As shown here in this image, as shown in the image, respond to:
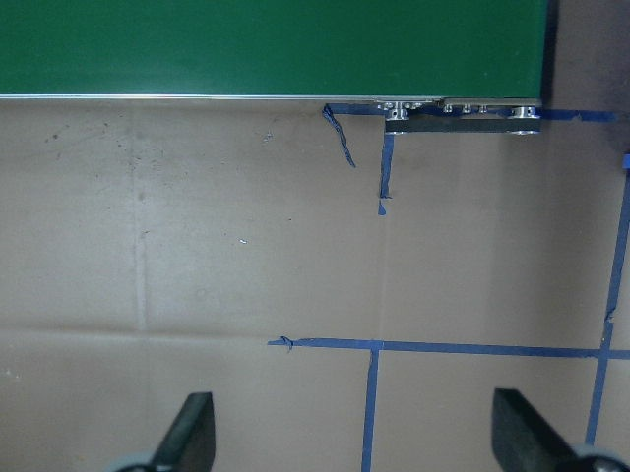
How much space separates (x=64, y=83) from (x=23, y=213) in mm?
168

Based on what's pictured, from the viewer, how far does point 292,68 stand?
0.371m

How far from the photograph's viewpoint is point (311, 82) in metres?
0.372

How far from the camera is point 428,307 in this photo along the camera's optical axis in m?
0.475

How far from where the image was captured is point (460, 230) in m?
0.461

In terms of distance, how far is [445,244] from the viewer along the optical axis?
0.464 meters

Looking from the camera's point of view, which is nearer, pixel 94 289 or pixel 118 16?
pixel 118 16

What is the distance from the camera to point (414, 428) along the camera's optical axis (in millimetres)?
499

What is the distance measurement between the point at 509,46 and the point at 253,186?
0.258 meters

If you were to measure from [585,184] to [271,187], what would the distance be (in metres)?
0.310

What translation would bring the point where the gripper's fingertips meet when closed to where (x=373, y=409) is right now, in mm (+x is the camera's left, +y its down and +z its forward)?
(-49, 131, 336)

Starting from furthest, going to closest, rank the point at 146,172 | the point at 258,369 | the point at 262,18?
1. the point at 258,369
2. the point at 146,172
3. the point at 262,18

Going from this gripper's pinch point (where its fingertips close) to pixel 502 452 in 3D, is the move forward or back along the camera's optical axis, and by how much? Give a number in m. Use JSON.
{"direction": "back", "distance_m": 0.023}

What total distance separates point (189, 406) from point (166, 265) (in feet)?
1.182

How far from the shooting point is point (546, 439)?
0.372ft

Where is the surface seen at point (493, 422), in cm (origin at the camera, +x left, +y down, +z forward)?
(-5.6, 5.9, 14.5)

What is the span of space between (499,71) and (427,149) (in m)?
0.102

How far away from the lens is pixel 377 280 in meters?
0.472

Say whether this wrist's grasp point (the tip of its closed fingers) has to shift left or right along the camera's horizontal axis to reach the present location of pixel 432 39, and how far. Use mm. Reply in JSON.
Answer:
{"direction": "right", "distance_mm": 80}

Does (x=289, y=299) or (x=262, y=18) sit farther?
(x=289, y=299)

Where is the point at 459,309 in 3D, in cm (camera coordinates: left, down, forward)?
(-14.7, 7.6, 47.5)

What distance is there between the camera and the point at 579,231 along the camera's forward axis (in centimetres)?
45.8

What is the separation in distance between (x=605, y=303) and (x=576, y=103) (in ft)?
0.672

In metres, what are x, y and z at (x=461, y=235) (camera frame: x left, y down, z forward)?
(-0.145, -0.001, 0.462)

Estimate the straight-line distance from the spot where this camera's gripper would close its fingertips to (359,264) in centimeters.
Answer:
31.3

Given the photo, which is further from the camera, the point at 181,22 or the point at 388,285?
the point at 388,285

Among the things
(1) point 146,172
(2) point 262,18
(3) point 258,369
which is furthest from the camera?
(3) point 258,369
